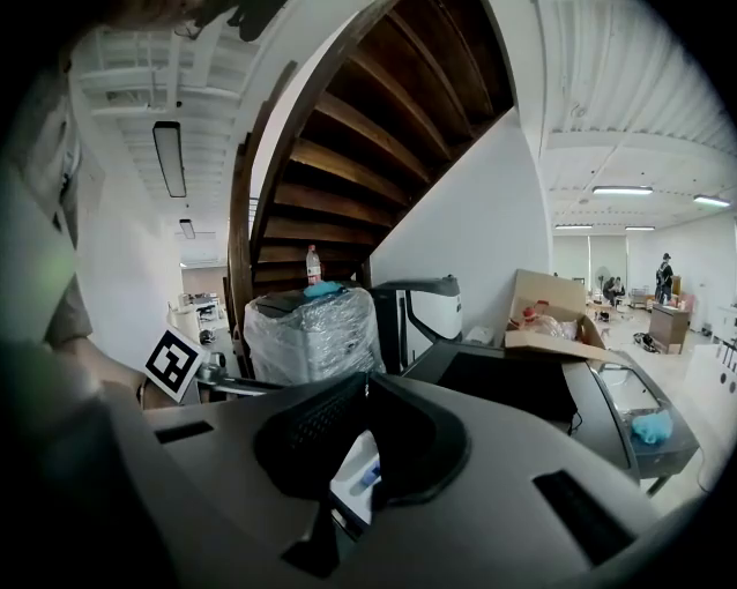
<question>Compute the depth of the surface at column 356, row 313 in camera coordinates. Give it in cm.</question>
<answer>75.4 centimeters.</answer>
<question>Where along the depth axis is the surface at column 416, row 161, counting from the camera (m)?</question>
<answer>1.139 meters.</answer>
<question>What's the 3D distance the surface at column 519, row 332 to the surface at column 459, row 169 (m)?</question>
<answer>1.355 meters.</answer>
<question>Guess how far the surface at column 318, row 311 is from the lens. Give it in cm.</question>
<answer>62.3 centimeters.</answer>
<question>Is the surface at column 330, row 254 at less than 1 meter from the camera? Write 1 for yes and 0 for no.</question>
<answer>0</answer>
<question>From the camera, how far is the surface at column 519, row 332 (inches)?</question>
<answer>25.0 inches.</answer>
